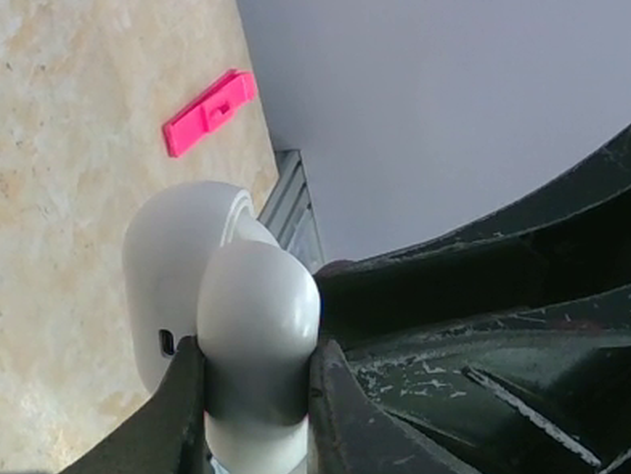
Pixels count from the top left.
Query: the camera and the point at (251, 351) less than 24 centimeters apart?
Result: yes
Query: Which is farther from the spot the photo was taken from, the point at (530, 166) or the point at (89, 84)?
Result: the point at (530, 166)
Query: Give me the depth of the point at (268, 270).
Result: ~12.5 centimeters
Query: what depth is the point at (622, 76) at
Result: ~69.5 centimeters
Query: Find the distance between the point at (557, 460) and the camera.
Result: ~18.6 centimeters
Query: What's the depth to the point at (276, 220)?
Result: ~75.0 centimeters
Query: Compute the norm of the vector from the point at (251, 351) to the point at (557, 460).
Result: ~10.5 centimeters
